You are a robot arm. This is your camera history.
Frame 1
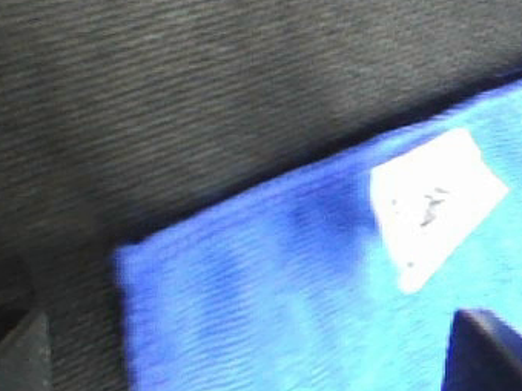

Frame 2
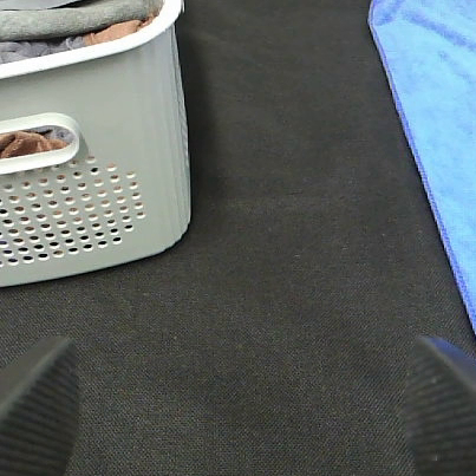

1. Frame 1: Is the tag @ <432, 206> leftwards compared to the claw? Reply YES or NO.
NO
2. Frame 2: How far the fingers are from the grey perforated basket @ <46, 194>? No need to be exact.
about 11 in
